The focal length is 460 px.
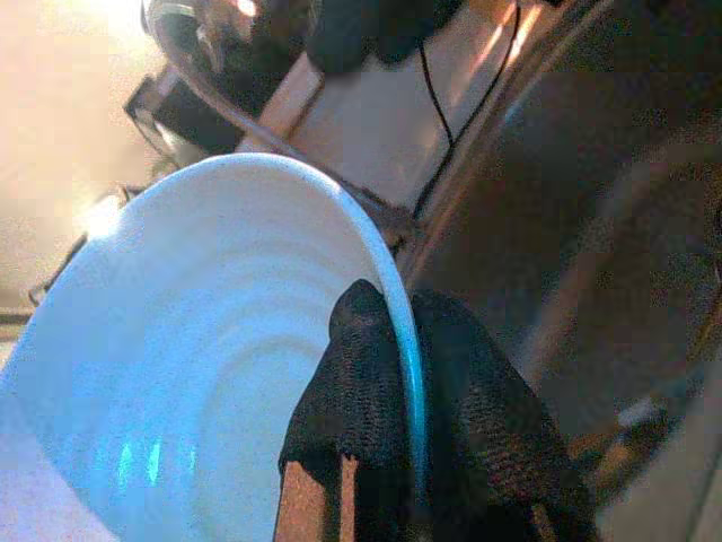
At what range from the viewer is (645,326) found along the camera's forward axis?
0.421 metres

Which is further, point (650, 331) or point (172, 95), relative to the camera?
point (172, 95)

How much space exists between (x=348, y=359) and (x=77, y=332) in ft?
0.455

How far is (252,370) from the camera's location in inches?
6.21

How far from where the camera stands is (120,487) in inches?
6.24

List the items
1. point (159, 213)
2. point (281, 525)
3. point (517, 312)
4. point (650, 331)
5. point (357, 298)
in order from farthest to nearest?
point (517, 312), point (650, 331), point (159, 213), point (357, 298), point (281, 525)

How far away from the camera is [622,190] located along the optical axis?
522 millimetres

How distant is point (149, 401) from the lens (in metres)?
0.169

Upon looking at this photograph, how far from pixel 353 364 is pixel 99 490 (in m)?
0.140

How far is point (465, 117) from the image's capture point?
2.046 feet

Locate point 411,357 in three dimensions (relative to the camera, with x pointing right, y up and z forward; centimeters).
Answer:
(0.8, -1.3, 7.3)

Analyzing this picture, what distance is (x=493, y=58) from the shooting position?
0.635 metres

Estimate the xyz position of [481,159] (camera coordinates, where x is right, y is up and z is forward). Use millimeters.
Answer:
(136, 132, 530)

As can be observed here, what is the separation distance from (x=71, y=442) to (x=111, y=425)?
1.3 cm

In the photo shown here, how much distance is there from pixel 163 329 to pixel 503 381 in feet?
0.462

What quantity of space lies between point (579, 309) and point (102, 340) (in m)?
0.472

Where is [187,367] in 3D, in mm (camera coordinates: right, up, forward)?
(-65, -35, 169)

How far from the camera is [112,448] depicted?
0.163 m

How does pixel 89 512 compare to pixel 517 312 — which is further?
pixel 517 312

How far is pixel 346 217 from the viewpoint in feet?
0.311

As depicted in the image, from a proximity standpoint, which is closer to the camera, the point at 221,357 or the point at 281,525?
the point at 281,525

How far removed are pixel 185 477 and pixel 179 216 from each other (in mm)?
89

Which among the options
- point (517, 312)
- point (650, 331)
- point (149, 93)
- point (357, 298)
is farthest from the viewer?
point (149, 93)
